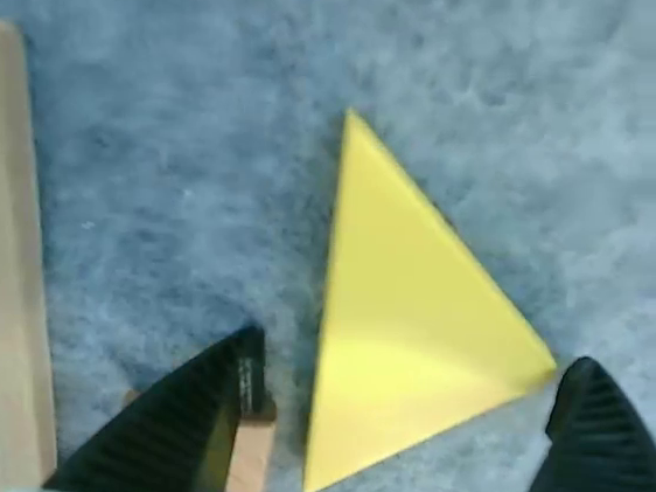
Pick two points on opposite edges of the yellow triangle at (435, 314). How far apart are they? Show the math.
Actual size ≈ 4.1 cm
Endpoints: (324, 302), (531, 326)
Size in the image = √((531 - 324)² + (326 - 302)²) = 208 px
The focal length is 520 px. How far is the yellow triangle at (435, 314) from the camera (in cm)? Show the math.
Depth = focal length × actual size / size in the image = 520 × 4.1 / 208 = 10.2 cm
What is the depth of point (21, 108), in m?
0.085
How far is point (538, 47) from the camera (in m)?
0.080
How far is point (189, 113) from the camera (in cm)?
8.8
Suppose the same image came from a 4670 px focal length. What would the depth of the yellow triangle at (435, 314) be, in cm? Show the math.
Depth = focal length × actual size / size in the image = 4670 × 4.1 / 208 = 92.1 cm
